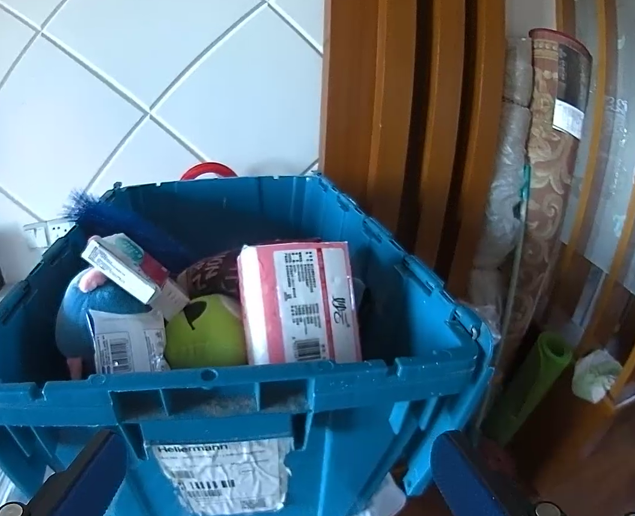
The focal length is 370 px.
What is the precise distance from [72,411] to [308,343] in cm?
16.6

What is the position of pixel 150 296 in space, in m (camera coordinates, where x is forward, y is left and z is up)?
(0.260, 0.127, -0.026)

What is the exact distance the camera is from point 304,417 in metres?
0.218

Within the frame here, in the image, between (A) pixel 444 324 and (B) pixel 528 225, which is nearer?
(A) pixel 444 324

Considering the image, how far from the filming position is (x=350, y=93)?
0.772 metres

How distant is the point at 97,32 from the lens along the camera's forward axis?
62.3cm

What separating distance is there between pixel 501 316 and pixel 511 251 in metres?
0.220

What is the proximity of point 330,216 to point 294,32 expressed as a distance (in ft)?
1.771

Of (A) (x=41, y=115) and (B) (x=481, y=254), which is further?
(B) (x=481, y=254)

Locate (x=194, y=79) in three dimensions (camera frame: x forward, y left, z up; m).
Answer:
(0.753, 0.267, 0.425)

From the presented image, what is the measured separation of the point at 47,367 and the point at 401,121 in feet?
2.629

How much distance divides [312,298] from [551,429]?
1374 mm

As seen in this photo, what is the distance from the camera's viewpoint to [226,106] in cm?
80.2

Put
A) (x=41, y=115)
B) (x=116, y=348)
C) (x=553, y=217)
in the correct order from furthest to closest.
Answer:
(x=553, y=217), (x=41, y=115), (x=116, y=348)

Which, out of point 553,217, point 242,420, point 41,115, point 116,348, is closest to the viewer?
point 242,420

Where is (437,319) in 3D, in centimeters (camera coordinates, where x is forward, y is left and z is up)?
(27.7, -9.5, -4.5)

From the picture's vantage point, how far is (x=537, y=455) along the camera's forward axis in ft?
3.753

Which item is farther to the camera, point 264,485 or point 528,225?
point 528,225

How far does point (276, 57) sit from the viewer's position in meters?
0.791

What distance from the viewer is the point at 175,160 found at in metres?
0.813

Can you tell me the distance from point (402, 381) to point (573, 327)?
1.352m

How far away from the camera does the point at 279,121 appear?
2.815 ft

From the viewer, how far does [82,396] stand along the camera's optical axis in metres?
0.165
